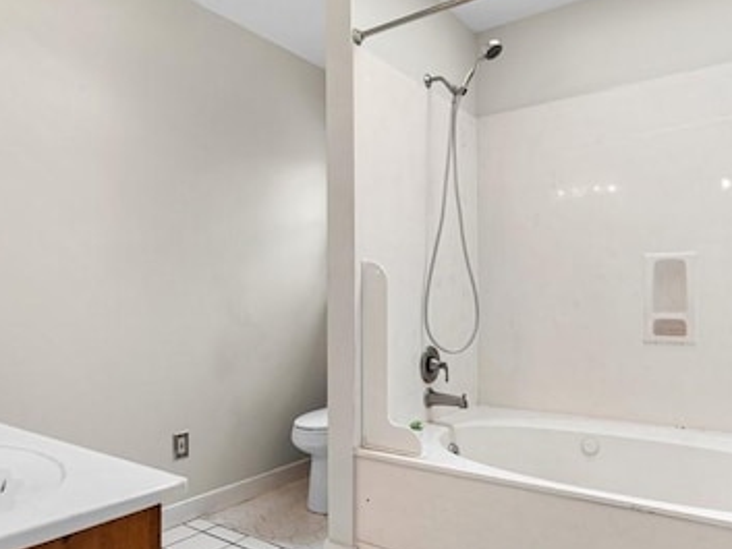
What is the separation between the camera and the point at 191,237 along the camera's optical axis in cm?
250

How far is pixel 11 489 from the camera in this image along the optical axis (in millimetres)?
846

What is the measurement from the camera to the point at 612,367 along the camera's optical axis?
2.32m

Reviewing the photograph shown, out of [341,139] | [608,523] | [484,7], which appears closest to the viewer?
[608,523]

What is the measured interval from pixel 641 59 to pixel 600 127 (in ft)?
1.03

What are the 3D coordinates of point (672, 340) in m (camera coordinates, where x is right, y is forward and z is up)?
(1.26, 2.19, -0.27)

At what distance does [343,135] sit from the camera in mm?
1983

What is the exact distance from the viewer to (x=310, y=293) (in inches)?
124

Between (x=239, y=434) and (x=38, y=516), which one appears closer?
(x=38, y=516)

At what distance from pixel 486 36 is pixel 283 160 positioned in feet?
4.06

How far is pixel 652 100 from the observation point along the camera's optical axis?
7.47 feet

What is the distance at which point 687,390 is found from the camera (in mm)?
2150

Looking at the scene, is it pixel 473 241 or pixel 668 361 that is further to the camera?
pixel 473 241

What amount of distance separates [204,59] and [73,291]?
1.24m

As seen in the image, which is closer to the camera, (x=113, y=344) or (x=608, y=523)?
(x=608, y=523)

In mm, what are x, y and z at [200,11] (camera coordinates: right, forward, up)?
(-772, 2567, 1225)

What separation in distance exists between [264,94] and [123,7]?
78 cm

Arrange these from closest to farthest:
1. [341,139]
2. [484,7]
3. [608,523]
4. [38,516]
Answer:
1. [38,516]
2. [608,523]
3. [341,139]
4. [484,7]

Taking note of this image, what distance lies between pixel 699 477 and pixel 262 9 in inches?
108

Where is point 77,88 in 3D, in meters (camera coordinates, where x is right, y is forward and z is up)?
(-1.11, 2.12, 0.72)

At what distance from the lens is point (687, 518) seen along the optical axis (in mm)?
1345

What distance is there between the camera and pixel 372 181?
6.75 ft

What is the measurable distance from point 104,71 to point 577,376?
2.39 m
